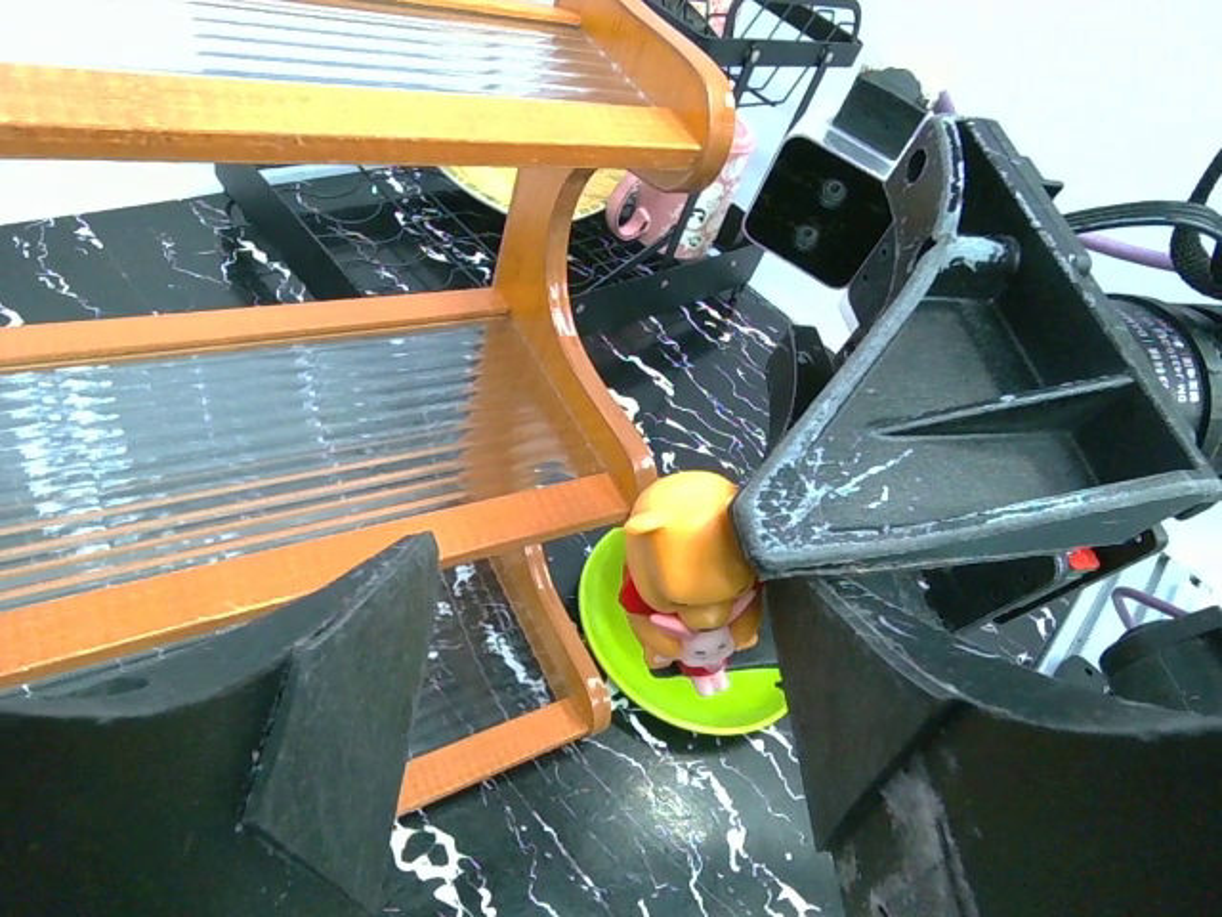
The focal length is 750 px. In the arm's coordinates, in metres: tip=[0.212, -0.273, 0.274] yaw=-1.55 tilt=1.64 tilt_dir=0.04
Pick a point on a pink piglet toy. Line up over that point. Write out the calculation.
Pink piglet toy: pixel (707, 648)
Spot straight below the gripper: (603, 561)
Offset right in the image ≈ 0.021 m
Offset up in the image ≈ -0.017 m
Image right, in the arm's axes = (cos(yaw), sin(yaw)) = (cos(-1.55), sin(-1.55)) = (0.021, -1.000)
Image up, in the arm's axes = (-sin(yaw), cos(yaw)) = (1.000, 0.021)
Move = offset right × image right + offset up × image up = 0.021 × (0.021, -1.000) + (-0.017) × (1.000, 0.021) = (-0.017, -0.021) m
New position = tip + move = (0.212, -0.273) + (-0.017, -0.021) = (0.195, -0.294) m
Distance to move = √((-0.017)² + (-0.021)²) = 0.027 m
Lined up before moving (within 0.02 m)? 0.027 ≥ 0.02, so no
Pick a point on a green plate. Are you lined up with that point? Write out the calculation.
Green plate: pixel (749, 705)
Spot straight below the gripper: (603, 561)
Offset right in the image ≈ 0.160 m
Offset up in the image ≈ 0.114 m, after correcting for the viewing angle (in raw pixels, the point is below the landing spot)
Image right, in the arm's axes = (cos(yaw), sin(yaw)) = (cos(-1.55), sin(-1.55)) = (0.021, -1.000)
Image up, in the arm's axes = (-sin(yaw), cos(yaw)) = (1.000, 0.021)
Move = offset right × image right + offset up × image up = 0.160 × (0.021, -1.000) + 0.114 × (1.000, 0.021) = (0.117, -0.158) m
New position = tip + move = (0.212, -0.273) + (0.117, -0.158) = (0.329, -0.431) m
Distance to move = √(0.117² + (-0.158)²) = 0.197 m
Lined up (within 0.02 m)? 0.197 ≥ 0.02, so no
